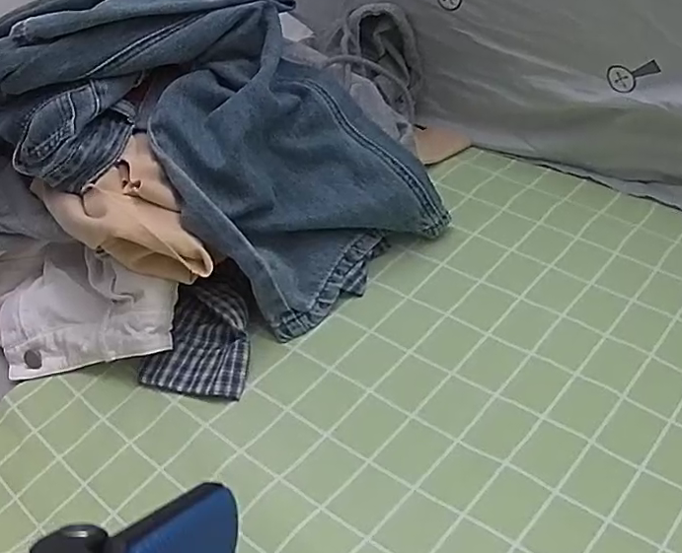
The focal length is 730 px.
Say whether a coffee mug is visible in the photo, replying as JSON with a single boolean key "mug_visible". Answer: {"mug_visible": false}
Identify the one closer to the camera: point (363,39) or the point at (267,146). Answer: Of point (363,39) and the point at (267,146), the lower depth value goes to the point at (267,146).
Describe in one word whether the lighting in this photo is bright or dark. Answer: Bright
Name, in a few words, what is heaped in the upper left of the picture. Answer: a pile of clothes
